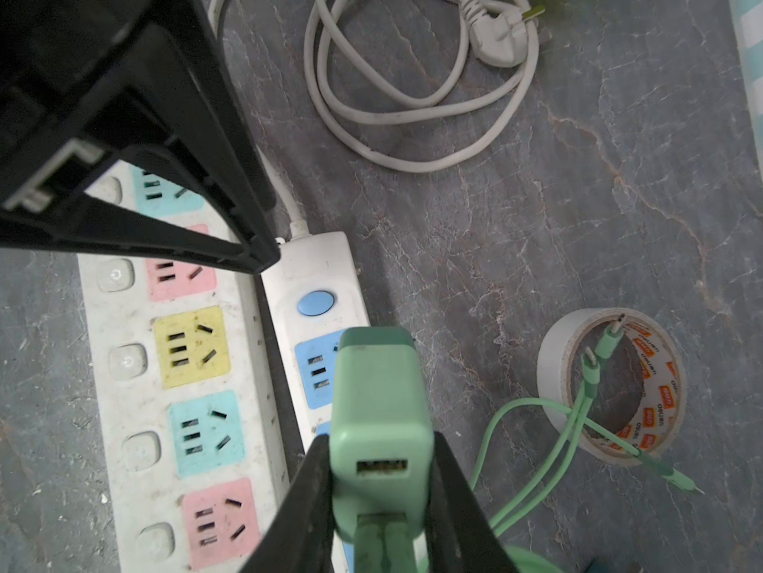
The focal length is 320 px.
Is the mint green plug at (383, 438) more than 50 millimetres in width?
no

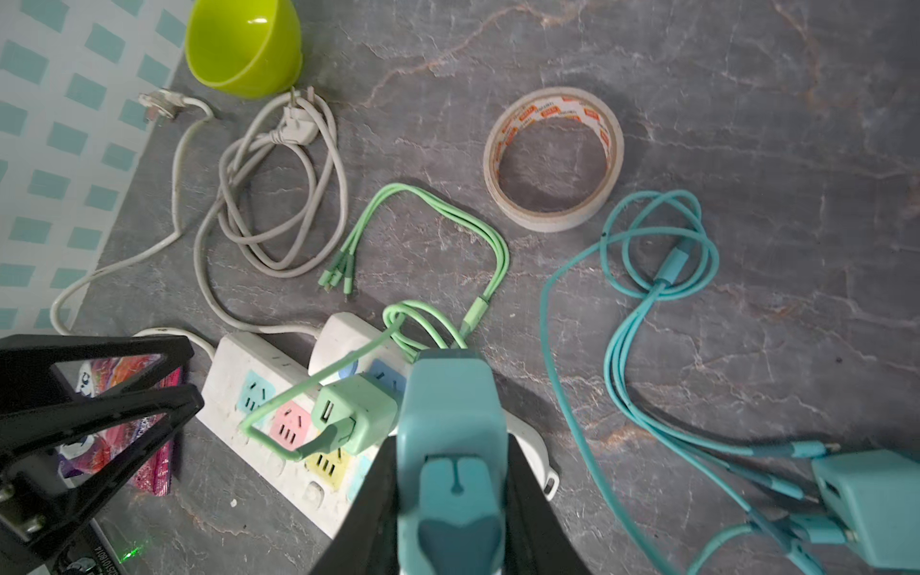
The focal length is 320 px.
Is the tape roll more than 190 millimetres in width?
no

